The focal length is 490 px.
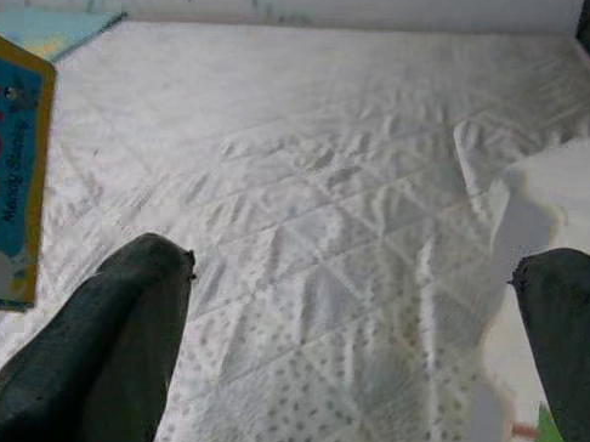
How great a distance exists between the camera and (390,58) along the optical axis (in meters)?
1.123

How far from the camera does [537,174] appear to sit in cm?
54.7

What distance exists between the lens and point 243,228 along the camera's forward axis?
2.189 ft

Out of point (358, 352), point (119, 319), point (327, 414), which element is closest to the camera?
point (119, 319)

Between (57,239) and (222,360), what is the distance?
1.043 ft

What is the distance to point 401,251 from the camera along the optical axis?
61.7 centimetres

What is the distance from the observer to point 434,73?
1047mm

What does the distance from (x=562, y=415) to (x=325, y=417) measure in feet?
1.277

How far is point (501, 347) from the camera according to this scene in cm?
39.1

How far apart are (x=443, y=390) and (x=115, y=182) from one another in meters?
0.564

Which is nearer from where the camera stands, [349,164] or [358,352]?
[358,352]

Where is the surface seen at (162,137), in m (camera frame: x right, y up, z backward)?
(-0.230, 0.144, -0.882)

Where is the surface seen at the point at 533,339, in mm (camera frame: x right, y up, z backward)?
(47, -24, -96)

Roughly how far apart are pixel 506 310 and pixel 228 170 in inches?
19.25

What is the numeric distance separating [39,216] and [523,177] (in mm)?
488

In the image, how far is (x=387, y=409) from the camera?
449 millimetres

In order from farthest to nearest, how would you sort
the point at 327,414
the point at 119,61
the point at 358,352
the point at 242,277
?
the point at 119,61 → the point at 242,277 → the point at 358,352 → the point at 327,414

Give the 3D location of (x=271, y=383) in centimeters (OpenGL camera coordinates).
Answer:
(-2.2, -15.7, -47.7)

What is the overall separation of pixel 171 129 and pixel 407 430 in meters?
0.669

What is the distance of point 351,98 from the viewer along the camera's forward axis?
0.966 metres

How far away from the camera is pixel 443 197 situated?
70.4 cm

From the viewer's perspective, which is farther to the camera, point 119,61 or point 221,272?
point 119,61

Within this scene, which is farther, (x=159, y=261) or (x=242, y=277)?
(x=242, y=277)
